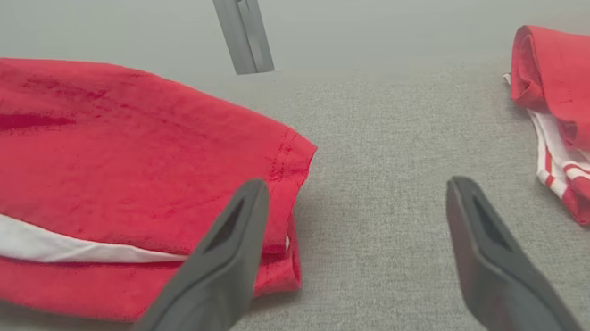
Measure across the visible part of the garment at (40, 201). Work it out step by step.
Real span ~ 12.1 cm
Opposite edges: (29, 306), (55, 62)
Apparent span = sqrt((55 - 29)**2 + (306 - 62)**2) = 245 px
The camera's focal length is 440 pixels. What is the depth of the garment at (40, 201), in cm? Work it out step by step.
Distance = focal length * real span / apparent span = 440 * 12.1 / 245 = 21.7 cm
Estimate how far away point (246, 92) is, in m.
0.42
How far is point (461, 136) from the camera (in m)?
0.29
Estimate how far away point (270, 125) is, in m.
0.22
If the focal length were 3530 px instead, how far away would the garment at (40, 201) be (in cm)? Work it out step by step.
Distance = focal length * real span / apparent span = 3530 * 12.1 / 245 = 174.3 cm
